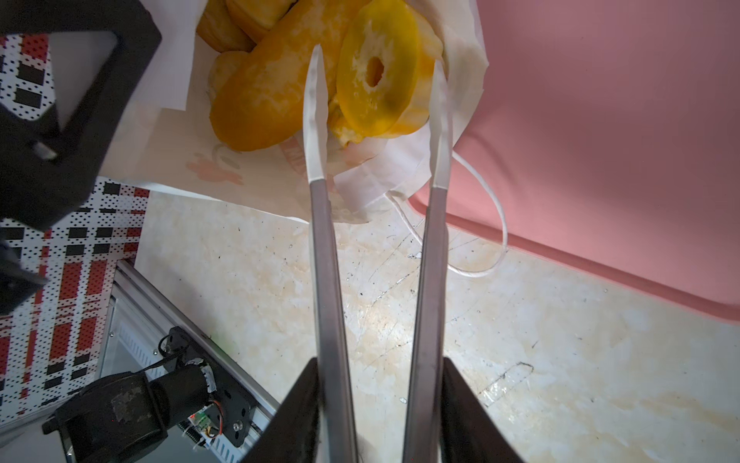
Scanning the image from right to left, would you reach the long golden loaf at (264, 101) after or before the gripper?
after
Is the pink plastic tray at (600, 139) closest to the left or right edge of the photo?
right
